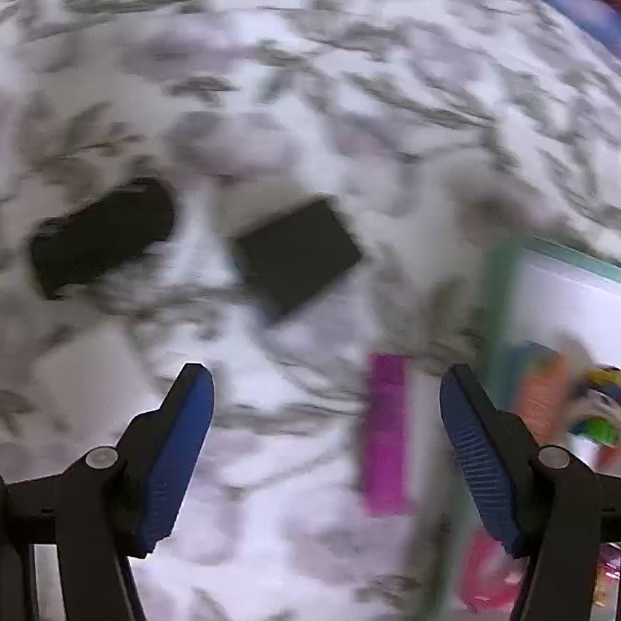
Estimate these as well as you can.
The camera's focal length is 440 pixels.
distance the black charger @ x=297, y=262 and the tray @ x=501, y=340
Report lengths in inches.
4.0 in
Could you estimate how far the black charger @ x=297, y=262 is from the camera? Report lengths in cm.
18.1 cm
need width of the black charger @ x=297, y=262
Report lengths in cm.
5.1 cm
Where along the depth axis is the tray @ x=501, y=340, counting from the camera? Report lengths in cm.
19.3 cm
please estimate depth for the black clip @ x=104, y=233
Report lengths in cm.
16.9 cm
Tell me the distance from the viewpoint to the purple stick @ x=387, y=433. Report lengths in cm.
18.9 cm
